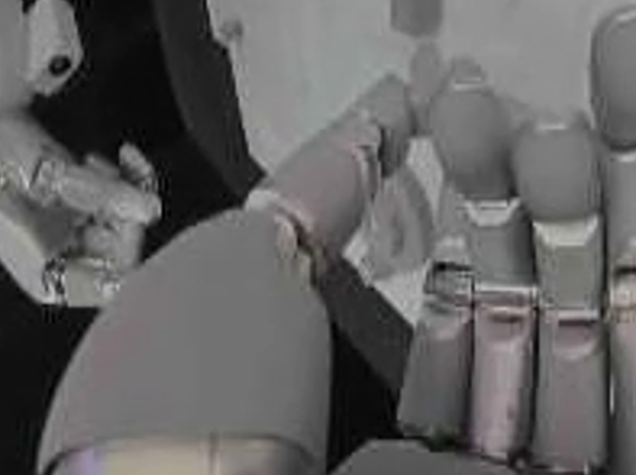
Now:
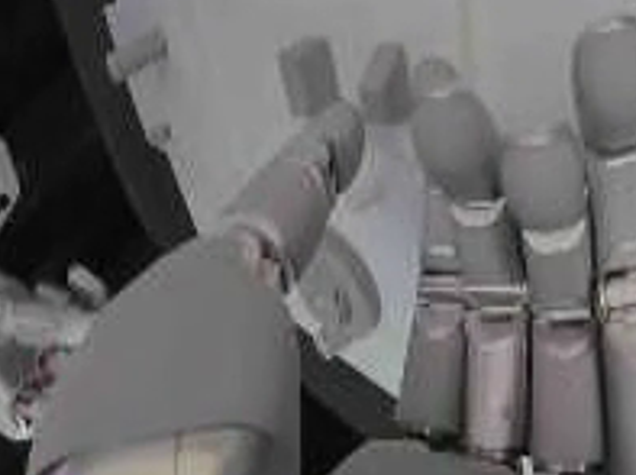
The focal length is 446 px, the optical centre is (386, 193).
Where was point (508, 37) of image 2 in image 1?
[625, 0]
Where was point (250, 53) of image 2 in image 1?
out of view
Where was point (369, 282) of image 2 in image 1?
[428, 216]
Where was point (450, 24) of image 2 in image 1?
out of view
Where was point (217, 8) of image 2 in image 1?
out of view
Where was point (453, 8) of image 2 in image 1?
out of view
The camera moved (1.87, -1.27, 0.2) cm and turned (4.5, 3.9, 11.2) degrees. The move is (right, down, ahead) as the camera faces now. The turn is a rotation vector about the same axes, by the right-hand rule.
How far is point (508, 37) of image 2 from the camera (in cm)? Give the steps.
Match in image 1: (625, 0)
Lens distortion: too large to triangulate
Depth ≈ 12.5 cm
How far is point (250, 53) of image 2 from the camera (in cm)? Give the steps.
Match in image 1: out of view, so can't triangulate
Depth ≈ 21.2 cm
